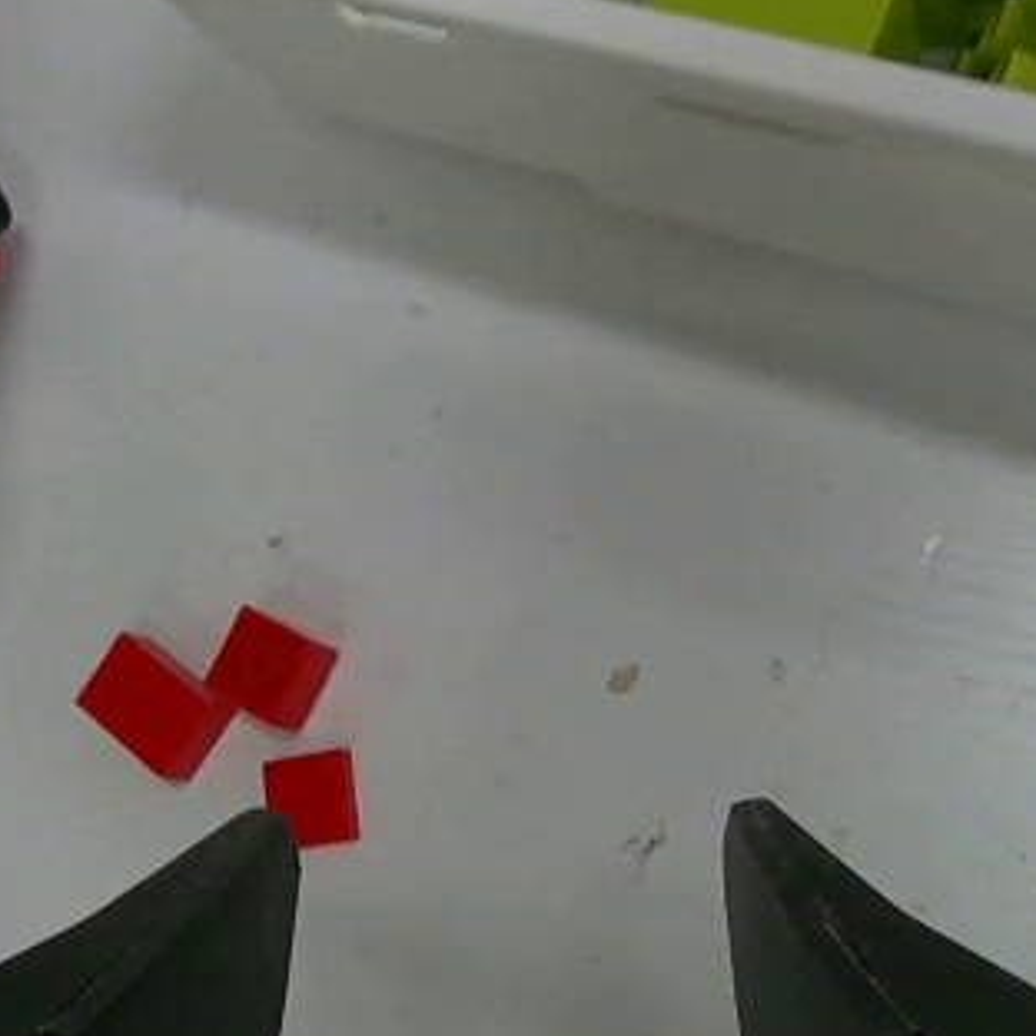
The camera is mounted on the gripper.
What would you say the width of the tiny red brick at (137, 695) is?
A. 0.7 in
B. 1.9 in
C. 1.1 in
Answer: A
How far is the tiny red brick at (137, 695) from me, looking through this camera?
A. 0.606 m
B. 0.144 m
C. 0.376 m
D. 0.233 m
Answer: D
